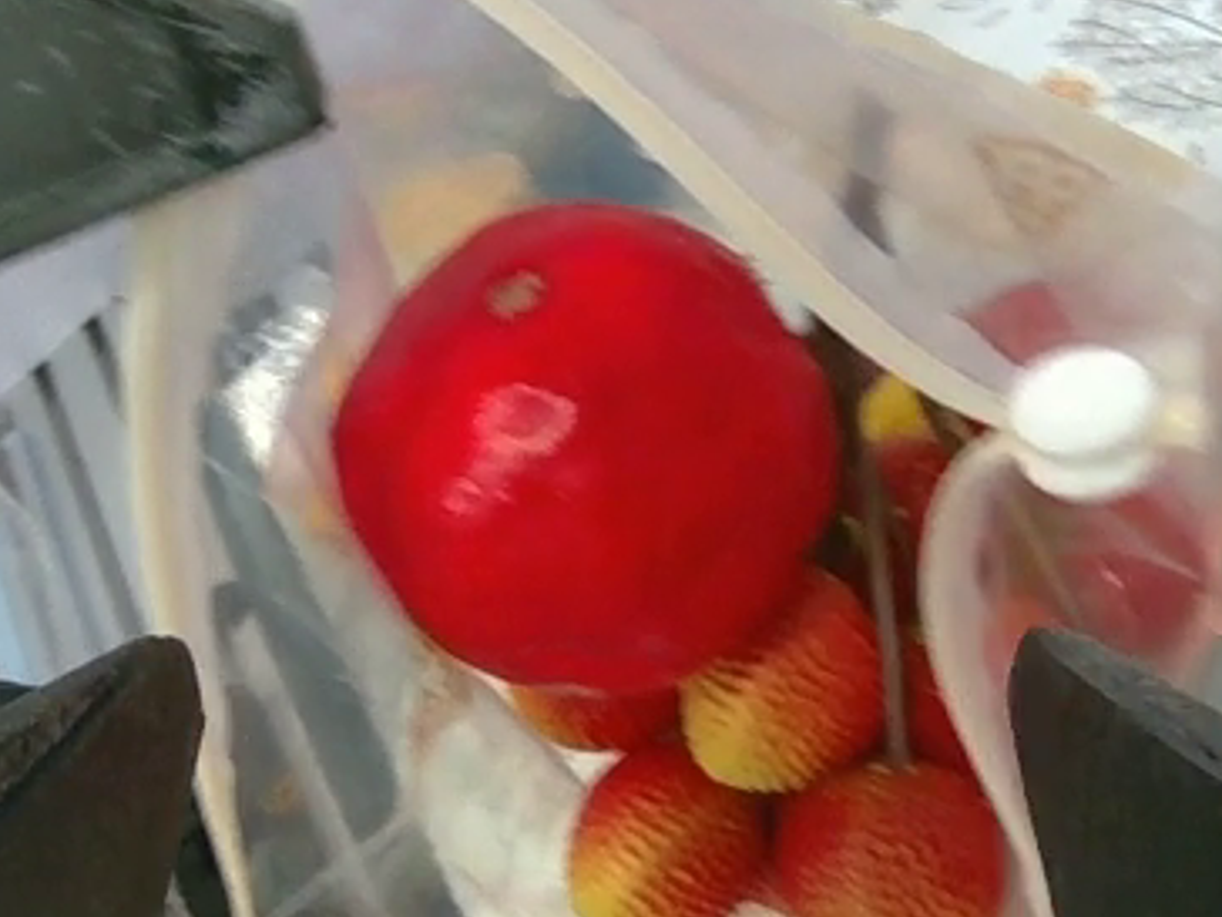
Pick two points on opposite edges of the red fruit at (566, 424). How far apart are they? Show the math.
Physical size ≈ 7.0 cm
Edges: (447, 261), (729, 649)
Apparent size = sqrt((729 - 447)^2 + (649 - 261)^2) = 480 px
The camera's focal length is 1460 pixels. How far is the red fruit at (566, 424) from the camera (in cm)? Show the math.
Distance from the camera = focal length * physical size / apparent size = 1460 * 7.0 / 480 = 21.3 cm
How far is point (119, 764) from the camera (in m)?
0.127
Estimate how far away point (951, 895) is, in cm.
22.3
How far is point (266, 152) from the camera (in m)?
0.153
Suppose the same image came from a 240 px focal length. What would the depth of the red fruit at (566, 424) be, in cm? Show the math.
Distance from the camera = focal length * physical size / apparent size = 240 * 7.0 / 480 = 3.5 cm
